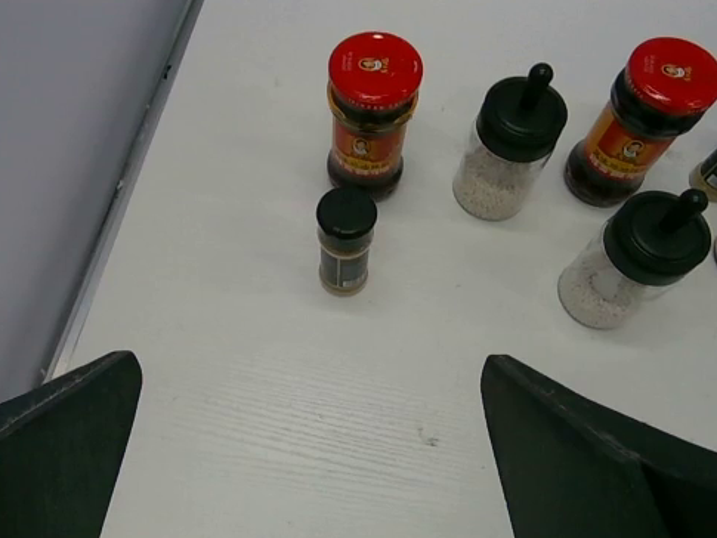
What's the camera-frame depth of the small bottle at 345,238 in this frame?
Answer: Its depth is about 37.6 cm.
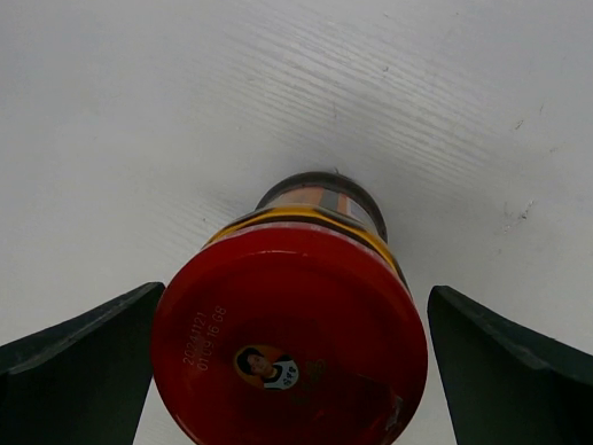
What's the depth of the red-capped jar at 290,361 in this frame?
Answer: Its depth is about 10.2 cm.
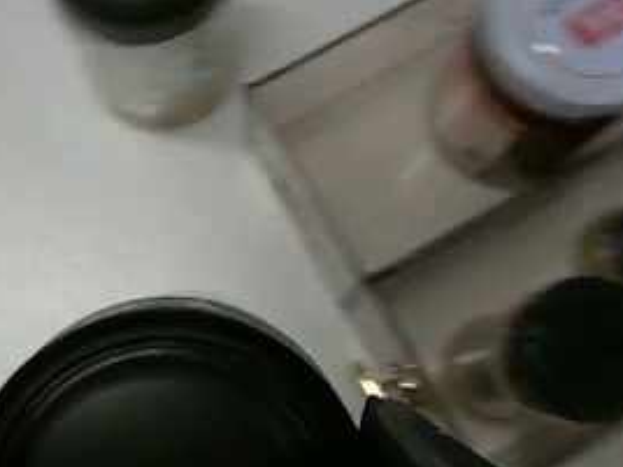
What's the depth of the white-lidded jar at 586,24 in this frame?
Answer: Its depth is about 29.1 cm.
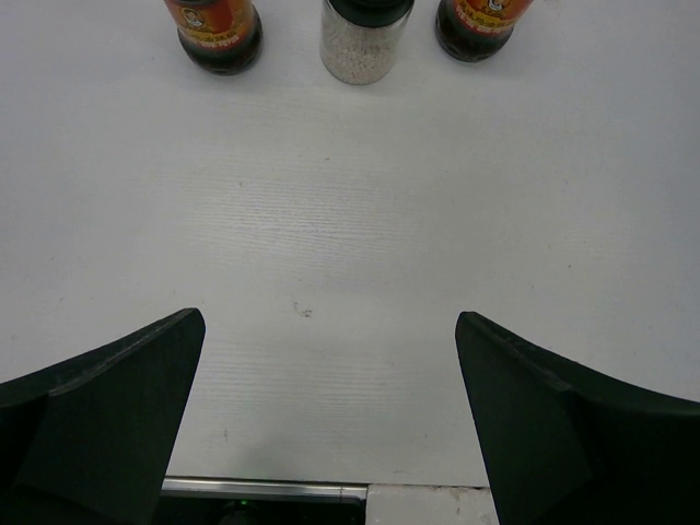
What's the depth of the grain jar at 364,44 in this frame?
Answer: Its depth is about 29.8 cm.
